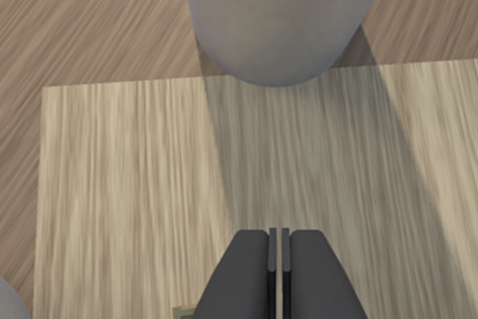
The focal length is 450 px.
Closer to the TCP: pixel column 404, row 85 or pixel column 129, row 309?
pixel column 129, row 309
